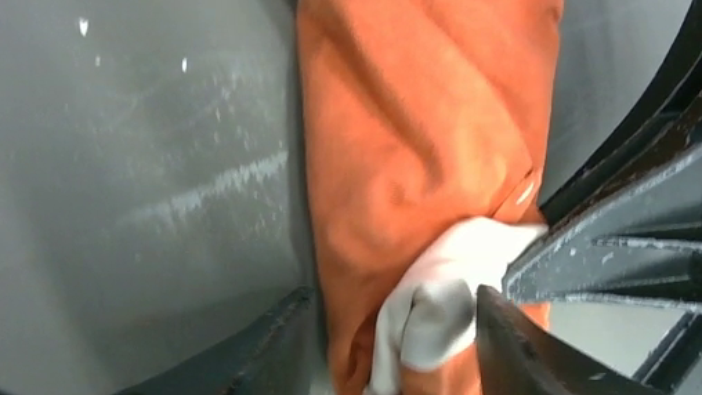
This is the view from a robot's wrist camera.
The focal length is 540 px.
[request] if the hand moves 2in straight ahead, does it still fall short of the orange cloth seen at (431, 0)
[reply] Yes
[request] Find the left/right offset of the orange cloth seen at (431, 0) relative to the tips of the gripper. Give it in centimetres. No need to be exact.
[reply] 1 to the right
